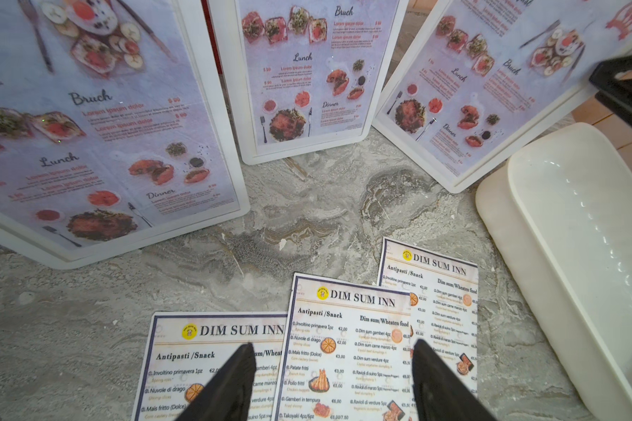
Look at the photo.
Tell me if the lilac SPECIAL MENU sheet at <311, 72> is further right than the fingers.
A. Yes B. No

B.

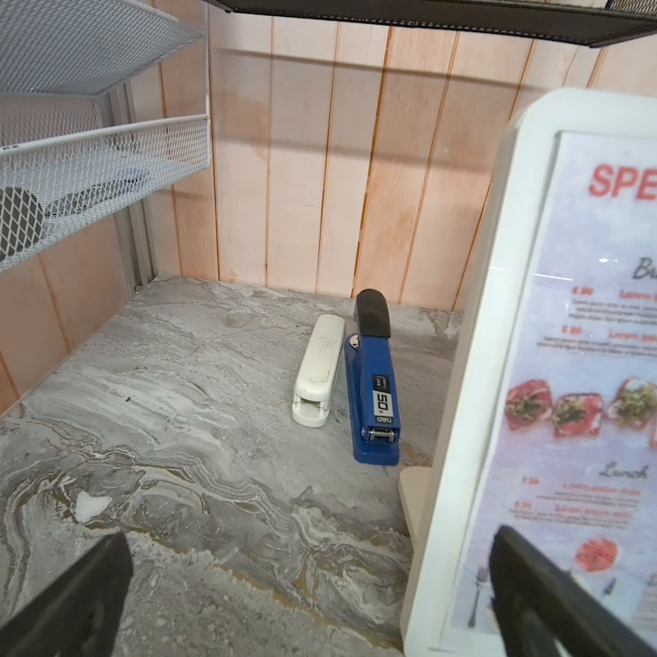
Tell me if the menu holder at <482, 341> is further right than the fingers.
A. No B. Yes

B.

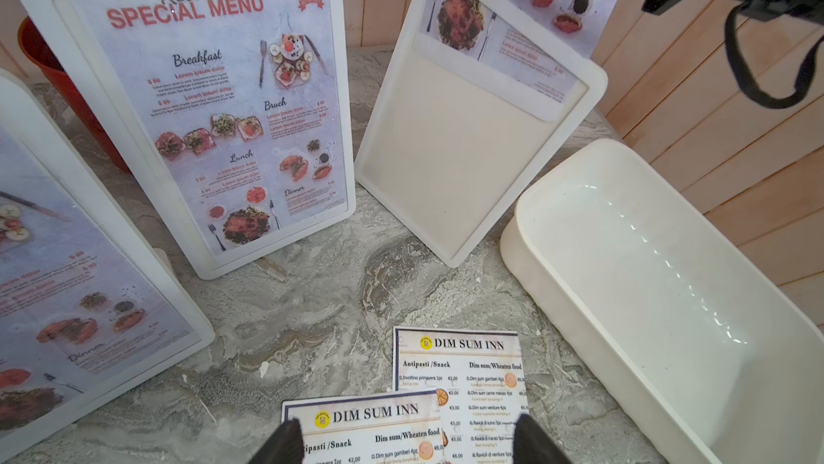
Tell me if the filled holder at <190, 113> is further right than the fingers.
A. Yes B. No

B.

